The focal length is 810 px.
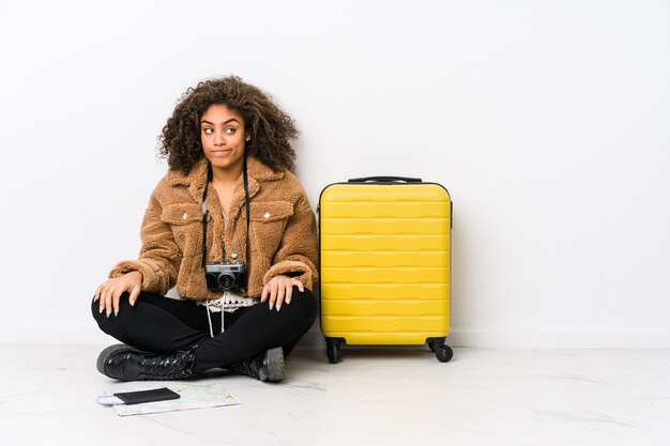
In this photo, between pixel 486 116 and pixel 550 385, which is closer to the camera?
pixel 550 385

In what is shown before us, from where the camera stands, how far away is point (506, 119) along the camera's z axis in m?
2.61

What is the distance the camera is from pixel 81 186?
2.68 meters

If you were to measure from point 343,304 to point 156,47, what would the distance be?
1021mm

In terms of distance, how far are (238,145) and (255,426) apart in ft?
3.17

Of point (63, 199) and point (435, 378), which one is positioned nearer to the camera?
point (435, 378)

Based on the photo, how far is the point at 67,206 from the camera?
2684 mm

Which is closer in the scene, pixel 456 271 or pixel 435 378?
pixel 435 378

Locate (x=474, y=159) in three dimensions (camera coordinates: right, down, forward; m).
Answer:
(0.45, -0.20, 2.62)

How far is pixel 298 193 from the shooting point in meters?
2.49

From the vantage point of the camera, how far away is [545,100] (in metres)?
2.61

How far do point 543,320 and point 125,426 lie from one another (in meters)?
1.43

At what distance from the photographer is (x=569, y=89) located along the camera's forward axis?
2.60 meters

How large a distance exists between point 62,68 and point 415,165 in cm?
119

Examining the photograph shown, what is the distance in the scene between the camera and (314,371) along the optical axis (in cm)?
234

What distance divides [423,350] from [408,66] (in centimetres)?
91

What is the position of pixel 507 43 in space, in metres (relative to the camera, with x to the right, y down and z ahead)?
(0.55, -0.57, 2.59)

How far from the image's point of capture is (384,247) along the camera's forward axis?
2.46 metres

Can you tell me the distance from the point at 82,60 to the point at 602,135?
1.69 m

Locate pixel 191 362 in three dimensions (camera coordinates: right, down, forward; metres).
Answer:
(-0.39, 0.38, 2.20)

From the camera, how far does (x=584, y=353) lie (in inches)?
101
